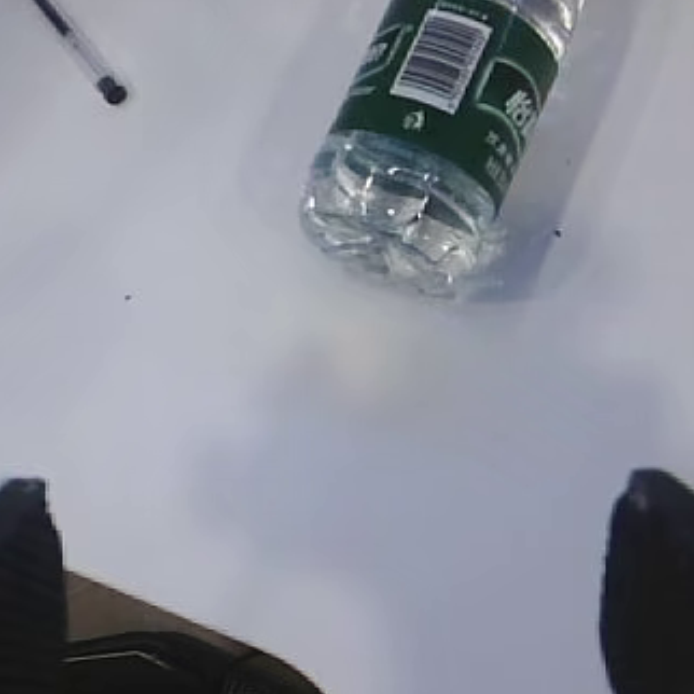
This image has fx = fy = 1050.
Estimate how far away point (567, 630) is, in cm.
31.2
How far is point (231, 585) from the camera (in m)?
0.34
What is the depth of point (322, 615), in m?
0.33
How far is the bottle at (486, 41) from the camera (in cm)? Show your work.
Actual size ≈ 5.8 cm
Opposite edges: (387, 9), (559, 66)
Size in the image = √((559 - 387)² + (66 - 9)²) = 181 px
Distance = focal length × actual size / size in the image = 1050 × 5.8 / 181 = 33.6 cm
